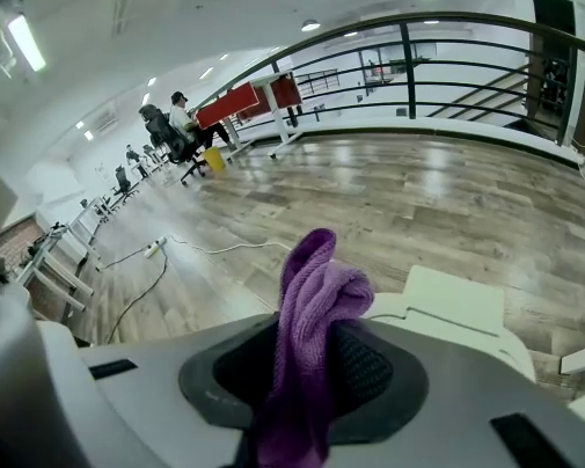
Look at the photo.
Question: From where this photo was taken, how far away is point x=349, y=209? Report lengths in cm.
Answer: around 83.3 centimeters

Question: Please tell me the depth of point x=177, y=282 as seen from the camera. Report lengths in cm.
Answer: around 90.3 centimeters

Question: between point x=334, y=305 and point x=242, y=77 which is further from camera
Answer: point x=242, y=77

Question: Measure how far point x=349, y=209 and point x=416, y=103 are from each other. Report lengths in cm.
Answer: around 130.5 centimeters

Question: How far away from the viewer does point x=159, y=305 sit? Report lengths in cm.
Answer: around 82.4 centimeters

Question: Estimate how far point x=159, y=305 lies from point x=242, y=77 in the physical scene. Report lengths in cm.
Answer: around 273.1 centimeters

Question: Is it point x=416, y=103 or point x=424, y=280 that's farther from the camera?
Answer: point x=416, y=103

